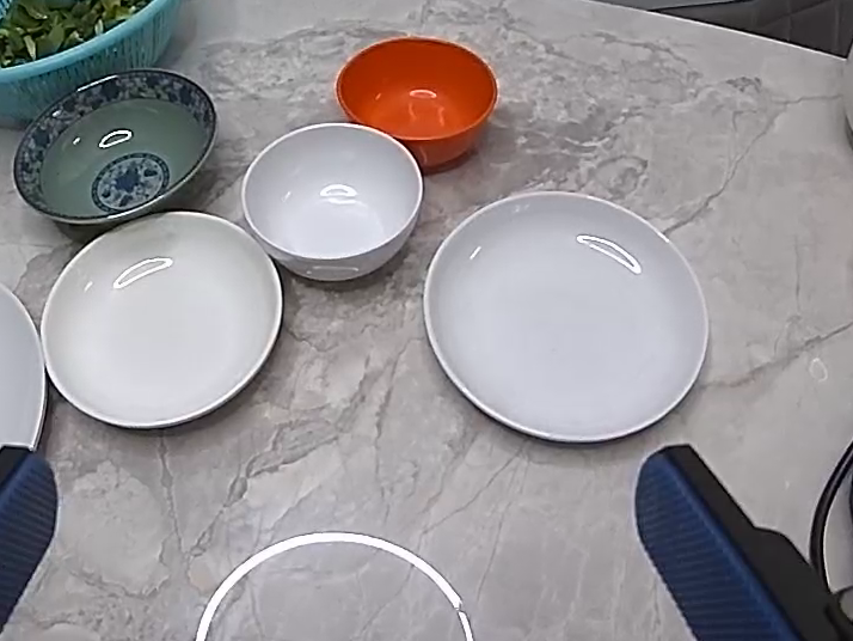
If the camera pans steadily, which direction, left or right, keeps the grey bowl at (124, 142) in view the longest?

left

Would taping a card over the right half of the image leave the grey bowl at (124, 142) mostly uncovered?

yes

